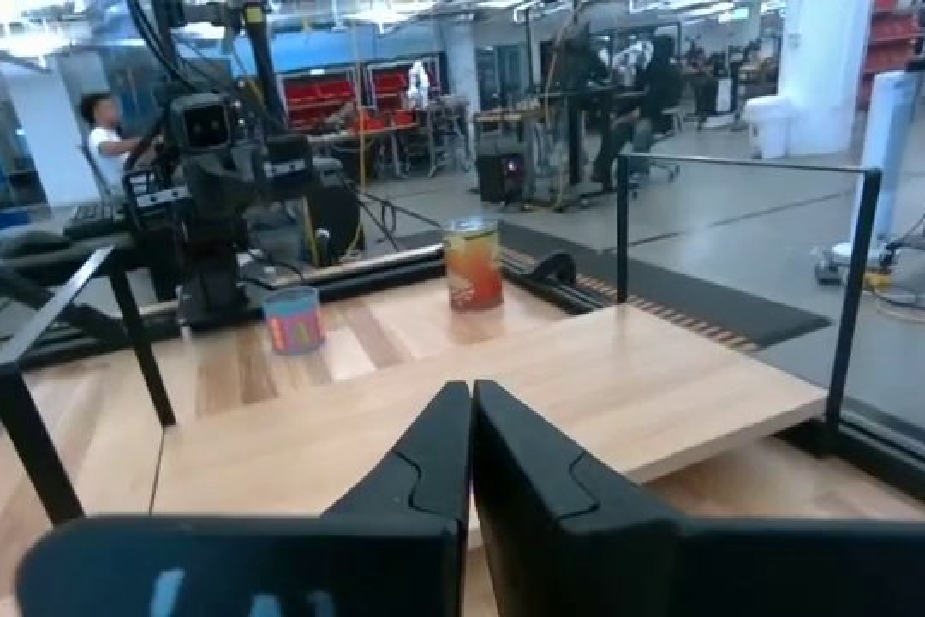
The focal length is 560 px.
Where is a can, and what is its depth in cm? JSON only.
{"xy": [473, 251], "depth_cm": 65.5}
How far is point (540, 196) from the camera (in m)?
4.360
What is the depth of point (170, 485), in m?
0.341
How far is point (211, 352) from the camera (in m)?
0.664
